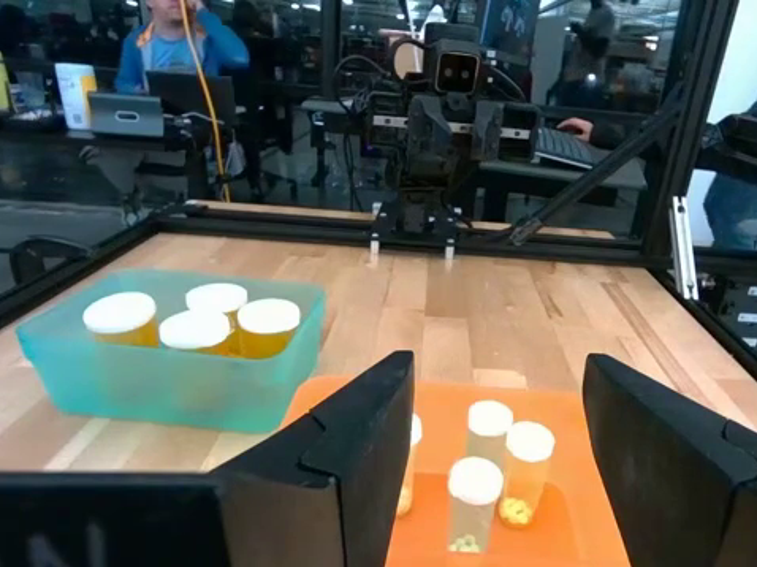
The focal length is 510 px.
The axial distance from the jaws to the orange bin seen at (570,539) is 6 in.
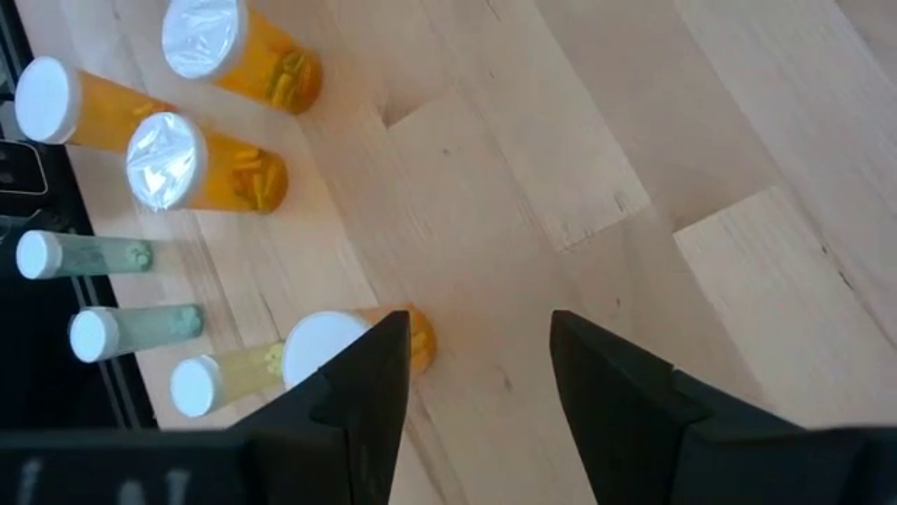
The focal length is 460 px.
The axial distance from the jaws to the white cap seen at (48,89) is 6 in.
